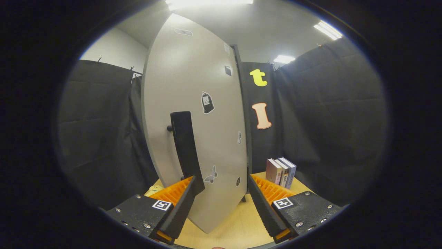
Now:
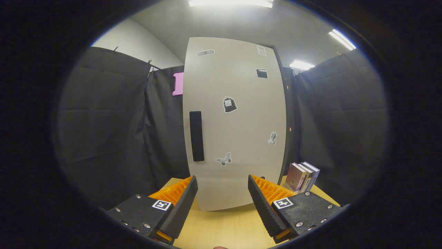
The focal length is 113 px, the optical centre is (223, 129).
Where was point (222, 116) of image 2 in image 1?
moved
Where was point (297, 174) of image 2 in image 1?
[274, 170]
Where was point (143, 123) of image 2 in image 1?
[130, 128]
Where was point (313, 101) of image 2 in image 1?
[293, 94]
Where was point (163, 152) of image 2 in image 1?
[150, 154]
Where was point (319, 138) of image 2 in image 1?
[302, 132]
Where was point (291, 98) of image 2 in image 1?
[271, 93]
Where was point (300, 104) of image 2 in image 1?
[280, 99]
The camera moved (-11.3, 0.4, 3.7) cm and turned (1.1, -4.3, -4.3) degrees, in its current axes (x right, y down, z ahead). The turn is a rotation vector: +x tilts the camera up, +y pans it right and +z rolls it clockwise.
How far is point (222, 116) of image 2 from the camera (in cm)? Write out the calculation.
Same point in image 1: it moved, so can't triangulate
Estimated depth: about 30.0 cm
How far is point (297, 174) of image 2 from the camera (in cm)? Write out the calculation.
Same point in image 1: (274, 170)
Lens distortion: too large to triangulate
Estimated depth: about 47.2 cm
